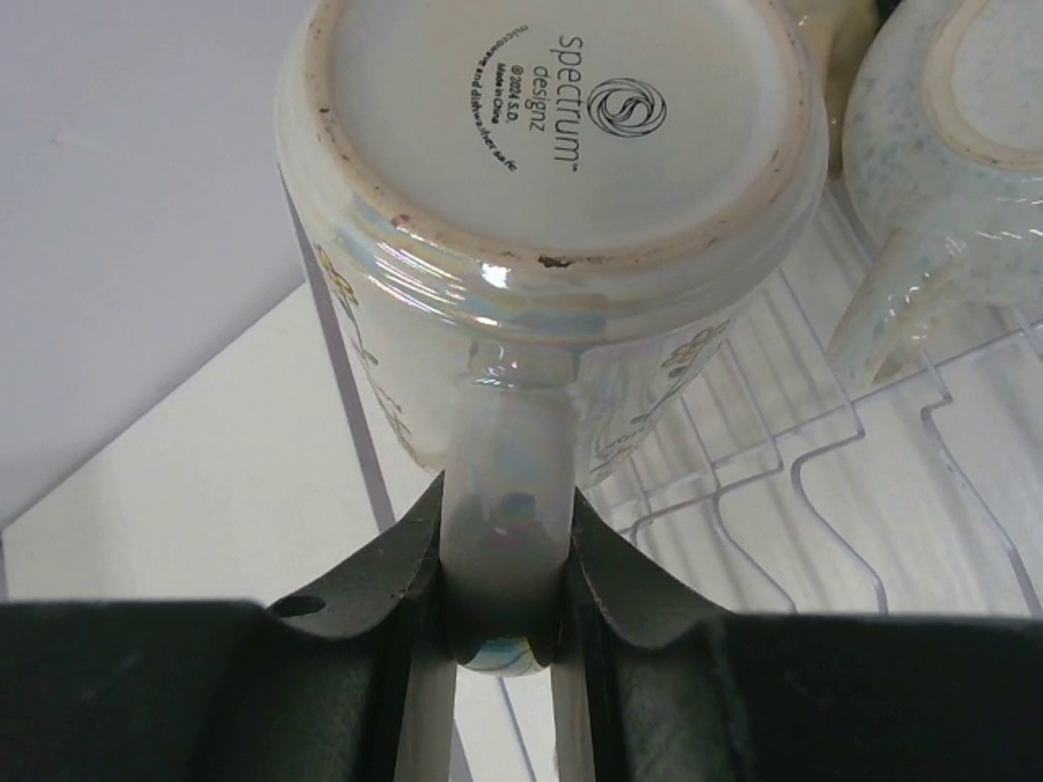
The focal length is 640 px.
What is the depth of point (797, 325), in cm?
26.8
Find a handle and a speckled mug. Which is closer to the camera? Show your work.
Handle: pixel (509, 496), depth ≈ 9.7 cm
Speckled mug: pixel (942, 131), depth ≈ 15.1 cm
Compare the depths: 9.7 < 15.1
Answer: handle
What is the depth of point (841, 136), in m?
0.20
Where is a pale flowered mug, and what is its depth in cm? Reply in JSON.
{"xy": [548, 191], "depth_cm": 9.0}
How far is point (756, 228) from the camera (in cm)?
9.2
